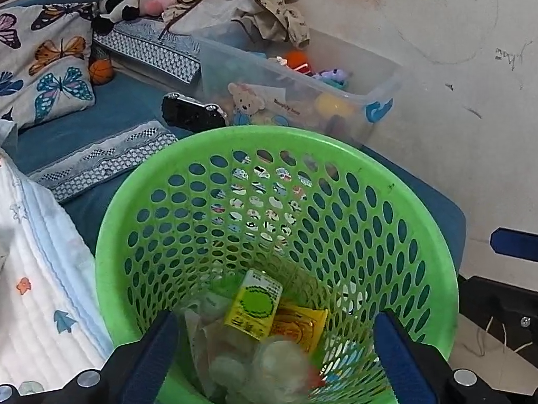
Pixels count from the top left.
### What does the yellow-green carton at x=256, y=304 measure across (cm)? Number only.
5.3

### Work out how far the yellow-green carton at x=256, y=304 is from the camera's viewpoint. Report lengths in cm. Number only.
38.7

### What's the straight distance from the patterned quilt at x=27, y=293 over to the yellow-green carton at x=256, y=304 (cm)? Number only.
26.8

